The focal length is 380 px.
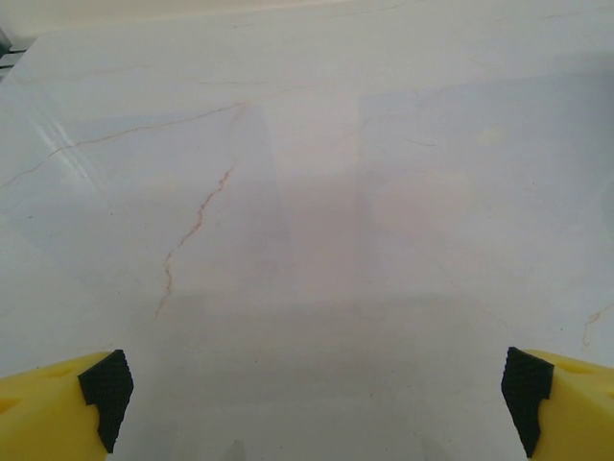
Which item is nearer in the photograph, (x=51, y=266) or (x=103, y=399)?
(x=103, y=399)

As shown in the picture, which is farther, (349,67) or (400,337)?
(349,67)

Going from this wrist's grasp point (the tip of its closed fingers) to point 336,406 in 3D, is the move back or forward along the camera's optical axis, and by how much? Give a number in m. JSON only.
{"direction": "forward", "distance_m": 0.049}

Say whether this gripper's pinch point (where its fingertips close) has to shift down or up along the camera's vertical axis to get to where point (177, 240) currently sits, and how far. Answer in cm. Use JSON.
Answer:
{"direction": "up", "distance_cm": 2.9}

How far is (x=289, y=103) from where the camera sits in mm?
264

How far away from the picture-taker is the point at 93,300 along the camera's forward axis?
179 millimetres

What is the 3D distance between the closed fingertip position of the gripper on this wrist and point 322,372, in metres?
0.06

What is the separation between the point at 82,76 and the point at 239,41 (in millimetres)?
135

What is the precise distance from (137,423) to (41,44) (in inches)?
14.91

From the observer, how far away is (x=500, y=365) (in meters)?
0.15

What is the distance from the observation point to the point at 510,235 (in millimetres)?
182

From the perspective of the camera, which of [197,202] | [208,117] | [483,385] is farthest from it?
[208,117]

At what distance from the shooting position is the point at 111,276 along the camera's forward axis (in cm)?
18.7

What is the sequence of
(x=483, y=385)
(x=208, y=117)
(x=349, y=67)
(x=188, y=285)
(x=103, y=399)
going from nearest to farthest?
(x=103, y=399)
(x=483, y=385)
(x=188, y=285)
(x=208, y=117)
(x=349, y=67)

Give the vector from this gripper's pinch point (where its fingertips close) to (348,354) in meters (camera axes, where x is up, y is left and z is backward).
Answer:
(-0.016, -0.015, -0.060)

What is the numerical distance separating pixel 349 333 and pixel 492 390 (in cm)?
5.8

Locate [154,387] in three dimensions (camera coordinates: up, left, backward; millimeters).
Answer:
(-64, 62, -152)

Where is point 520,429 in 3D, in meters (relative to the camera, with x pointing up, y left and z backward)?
(-0.047, -0.050, -0.087)

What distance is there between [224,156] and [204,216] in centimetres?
4.8

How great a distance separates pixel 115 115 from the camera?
0.27 metres

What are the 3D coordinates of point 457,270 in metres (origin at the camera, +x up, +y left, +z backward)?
(-0.019, -0.069, -0.173)

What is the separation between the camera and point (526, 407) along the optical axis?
0.277ft

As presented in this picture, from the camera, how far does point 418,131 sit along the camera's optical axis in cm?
23.5

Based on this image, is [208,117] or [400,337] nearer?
[400,337]

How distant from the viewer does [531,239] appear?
0.18 m

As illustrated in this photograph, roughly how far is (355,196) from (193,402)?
0.413 ft
